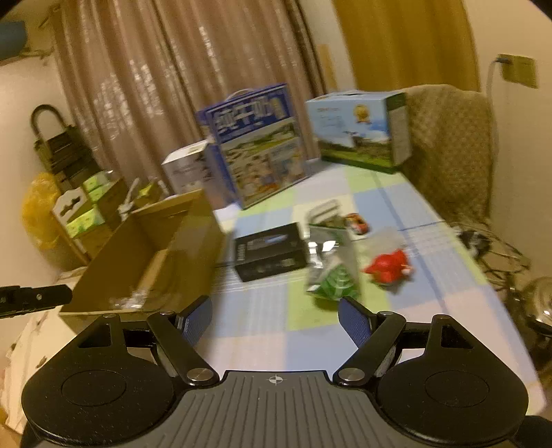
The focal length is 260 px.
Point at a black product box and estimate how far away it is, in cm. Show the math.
Position in the image: (263, 254)
Opposite edges: (234, 262), (304, 243)
Apparent size = √((304 - 234)² + (262 - 243)²) = 73 px
Actual size ≈ 12.4 cm
Distance from the camera = focal length × actual size / apparent size = 260 × 12.4 / 73 = 44.2 cm
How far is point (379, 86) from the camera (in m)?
0.672
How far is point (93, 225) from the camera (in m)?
1.119
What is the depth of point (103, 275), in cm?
43.3
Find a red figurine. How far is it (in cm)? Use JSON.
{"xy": [388, 268], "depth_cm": 33.8}
